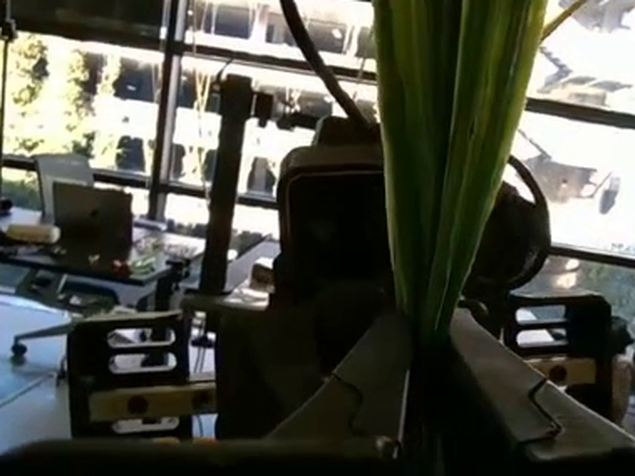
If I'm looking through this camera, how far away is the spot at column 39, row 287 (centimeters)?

about 303.3 centimeters

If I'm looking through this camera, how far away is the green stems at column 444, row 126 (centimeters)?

about 9.3 centimeters

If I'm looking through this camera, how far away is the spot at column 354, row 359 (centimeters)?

about 7.8 centimeters

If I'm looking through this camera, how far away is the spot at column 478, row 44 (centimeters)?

about 8.7 centimeters

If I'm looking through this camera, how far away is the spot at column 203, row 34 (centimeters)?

about 332.3 centimeters

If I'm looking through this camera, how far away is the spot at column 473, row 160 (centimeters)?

about 9.1 centimeters

